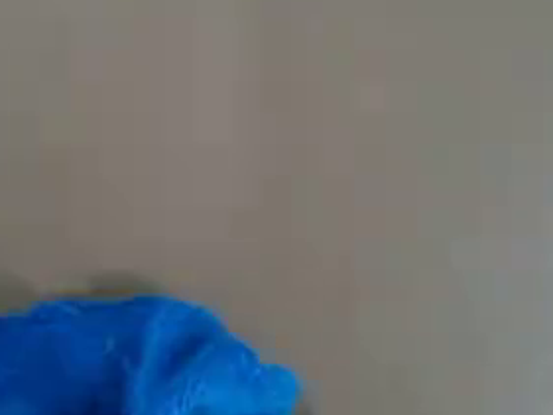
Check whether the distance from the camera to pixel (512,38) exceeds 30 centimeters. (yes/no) no
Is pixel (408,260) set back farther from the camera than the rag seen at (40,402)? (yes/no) yes
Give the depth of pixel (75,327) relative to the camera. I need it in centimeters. 15.2 centimeters
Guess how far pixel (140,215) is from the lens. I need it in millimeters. 165 millimeters
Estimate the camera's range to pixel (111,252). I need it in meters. 0.164 meters
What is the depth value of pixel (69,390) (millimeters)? 147 millimeters
